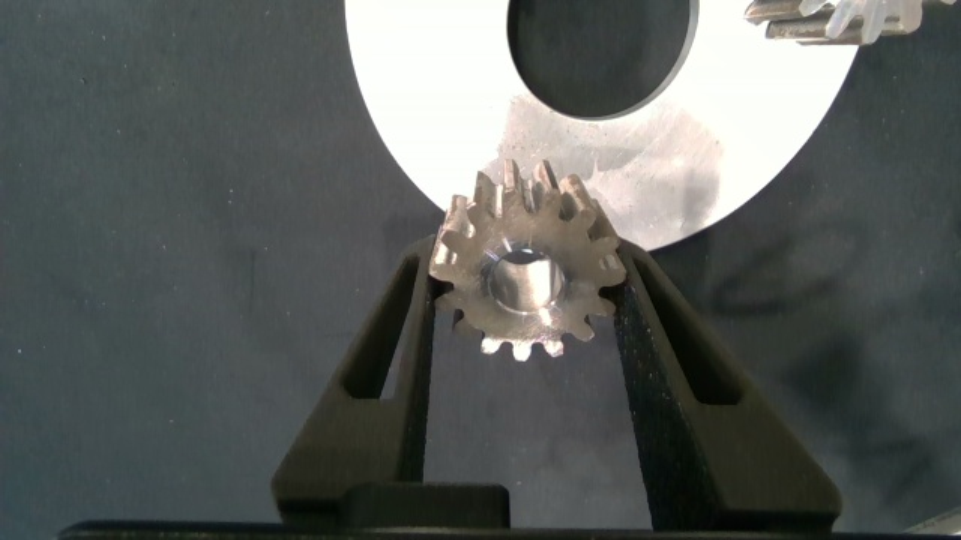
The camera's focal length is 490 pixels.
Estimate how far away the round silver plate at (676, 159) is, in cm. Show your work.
Real size ≈ 13.2 cm
Edge pixels: (376, 124), (817, 124)
Size in the image = 817 - 376 = 441 px
Distance = focal length · real size / size in the image = 490 · 13.2 / 441 = 14.7 cm
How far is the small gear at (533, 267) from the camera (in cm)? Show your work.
Real size ≈ 4.1 cm
Edge pixels: (461, 195), (588, 322)
Size in the image = √((588 - 461)² + (322 - 195)²) = 180 px
Distance = focal length · real size / size in the image = 490 · 4.1 / 180 = 11.2 cm
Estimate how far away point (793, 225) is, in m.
0.161
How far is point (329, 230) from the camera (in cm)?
16.7
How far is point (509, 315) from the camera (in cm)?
11.3
